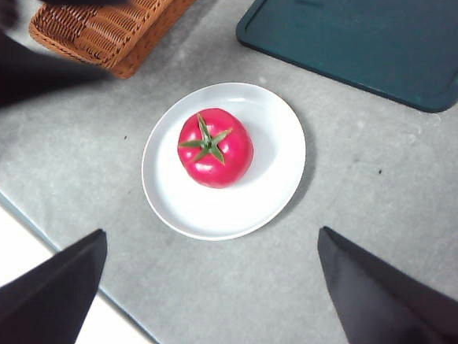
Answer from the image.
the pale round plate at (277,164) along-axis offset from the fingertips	0.245 metres
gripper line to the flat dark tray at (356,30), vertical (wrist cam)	0.056 metres up
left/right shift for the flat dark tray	0.168 metres to the right
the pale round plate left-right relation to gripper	right
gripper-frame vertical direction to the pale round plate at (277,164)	down
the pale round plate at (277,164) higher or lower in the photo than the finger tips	higher
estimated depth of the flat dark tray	0.417 metres
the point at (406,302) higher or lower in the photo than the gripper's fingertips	lower
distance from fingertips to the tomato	0.217 metres
